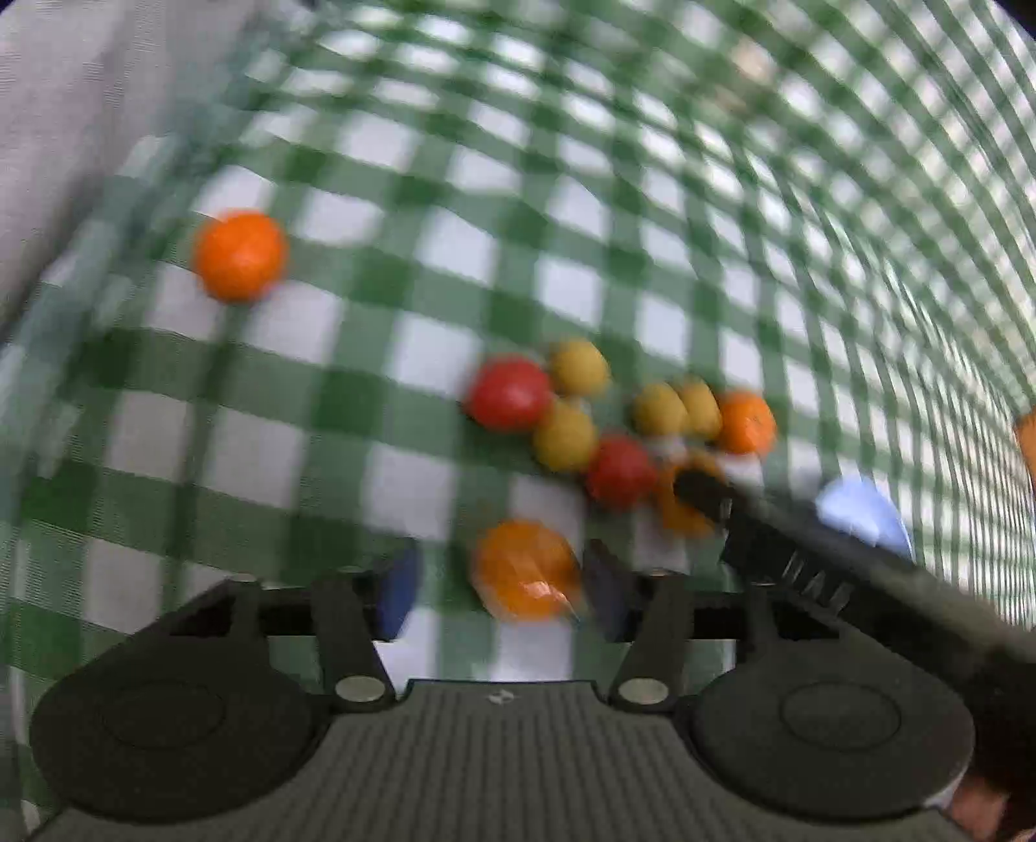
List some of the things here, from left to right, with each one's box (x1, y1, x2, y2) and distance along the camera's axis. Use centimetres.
- red fruit: [465, 356, 553, 433], 18.5 cm
- yellow fruit: [532, 400, 598, 472], 19.4 cm
- yellow fruit: [550, 339, 610, 396], 20.8 cm
- red fruit: [586, 435, 658, 509], 19.8 cm
- yellow fruit: [633, 383, 688, 437], 22.4 cm
- yellow fruit: [678, 379, 723, 440], 23.6 cm
- blue plate: [816, 477, 914, 560], 26.4 cm

